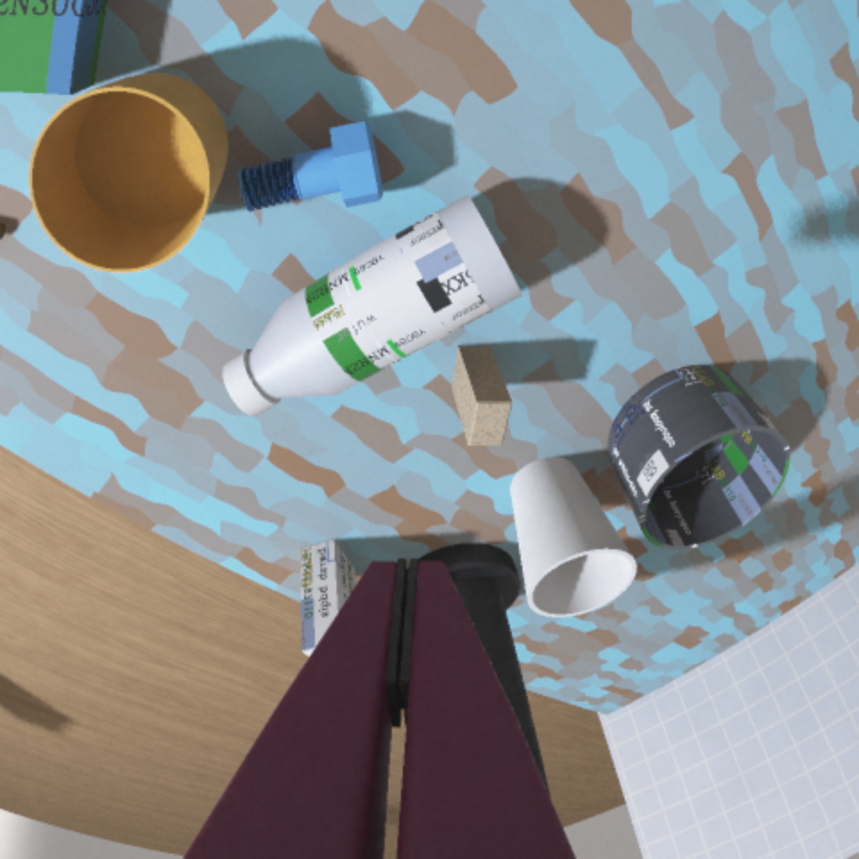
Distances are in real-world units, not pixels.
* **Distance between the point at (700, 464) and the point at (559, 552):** 155mm
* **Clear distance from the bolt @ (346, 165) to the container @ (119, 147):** 7mm
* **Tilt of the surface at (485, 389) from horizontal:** 90 degrees
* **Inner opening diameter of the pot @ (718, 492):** 98mm
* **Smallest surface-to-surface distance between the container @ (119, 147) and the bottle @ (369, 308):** 54mm
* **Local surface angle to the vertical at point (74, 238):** 0 degrees
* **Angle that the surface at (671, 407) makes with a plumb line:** 2 degrees
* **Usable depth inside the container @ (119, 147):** 43mm
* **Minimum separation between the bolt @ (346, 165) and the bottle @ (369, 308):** 16mm
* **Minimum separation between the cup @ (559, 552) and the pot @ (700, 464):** 14mm
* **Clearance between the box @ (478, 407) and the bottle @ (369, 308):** 29mm
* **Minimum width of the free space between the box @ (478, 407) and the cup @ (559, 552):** 67mm
